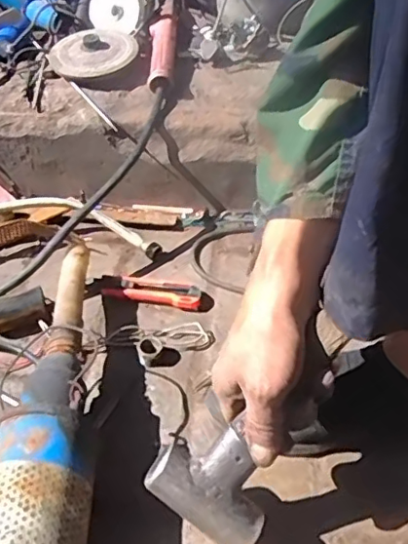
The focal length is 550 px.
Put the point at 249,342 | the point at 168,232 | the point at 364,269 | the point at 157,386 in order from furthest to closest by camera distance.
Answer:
the point at 168,232 → the point at 157,386 → the point at 249,342 → the point at 364,269

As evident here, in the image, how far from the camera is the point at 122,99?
2.710ft

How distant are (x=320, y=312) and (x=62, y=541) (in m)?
0.25

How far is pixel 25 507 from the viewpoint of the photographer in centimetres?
42.6

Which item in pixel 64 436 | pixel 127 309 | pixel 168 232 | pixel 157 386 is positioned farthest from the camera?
pixel 168 232

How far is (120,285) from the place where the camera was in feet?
2.38

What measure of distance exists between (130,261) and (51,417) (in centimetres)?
33.9

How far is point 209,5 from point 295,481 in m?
0.87

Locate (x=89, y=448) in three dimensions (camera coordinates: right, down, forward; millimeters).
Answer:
(-113, 167, 560)

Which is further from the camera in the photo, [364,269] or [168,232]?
[168,232]

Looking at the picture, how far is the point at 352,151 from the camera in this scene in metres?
0.41

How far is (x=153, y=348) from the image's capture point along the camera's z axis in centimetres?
64.7

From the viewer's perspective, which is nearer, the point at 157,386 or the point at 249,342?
the point at 249,342

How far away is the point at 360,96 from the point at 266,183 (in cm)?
9.7

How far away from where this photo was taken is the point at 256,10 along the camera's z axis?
92.5cm

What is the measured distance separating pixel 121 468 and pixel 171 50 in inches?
25.08

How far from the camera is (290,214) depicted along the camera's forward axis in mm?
419

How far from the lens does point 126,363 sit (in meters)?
0.66

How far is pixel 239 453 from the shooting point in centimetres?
45.5

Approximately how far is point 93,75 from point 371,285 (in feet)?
2.01

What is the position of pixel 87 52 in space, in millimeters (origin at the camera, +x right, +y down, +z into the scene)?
(-190, -356, 839)

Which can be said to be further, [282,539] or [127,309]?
[127,309]

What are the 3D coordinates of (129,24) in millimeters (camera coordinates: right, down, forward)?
(-129, -435, 910)
